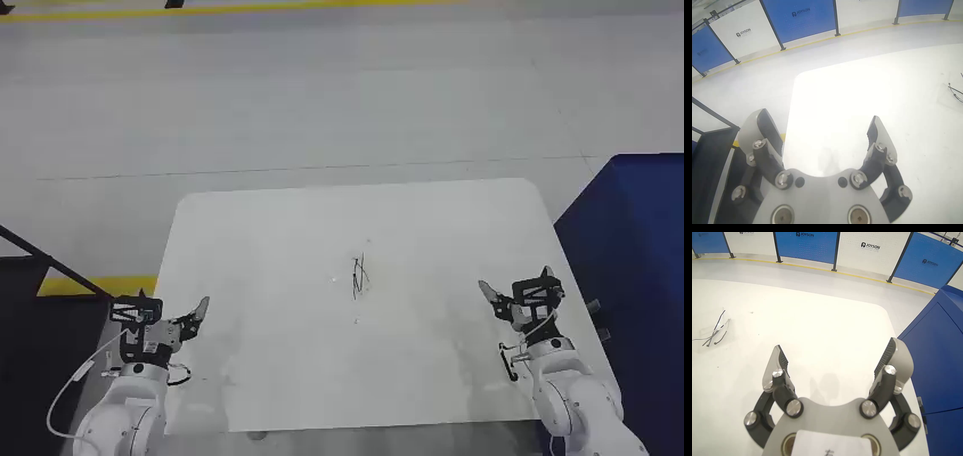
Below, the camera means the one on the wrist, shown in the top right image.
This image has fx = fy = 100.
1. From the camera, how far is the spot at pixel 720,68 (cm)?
about 285.5 centimetres
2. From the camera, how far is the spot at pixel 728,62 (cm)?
about 275.4 centimetres
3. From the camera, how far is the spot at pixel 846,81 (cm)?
about 37.1 centimetres
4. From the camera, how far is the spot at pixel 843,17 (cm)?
about 222.6 centimetres
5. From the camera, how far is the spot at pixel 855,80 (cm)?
about 36.5 centimetres
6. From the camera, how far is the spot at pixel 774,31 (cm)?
about 232.2 centimetres
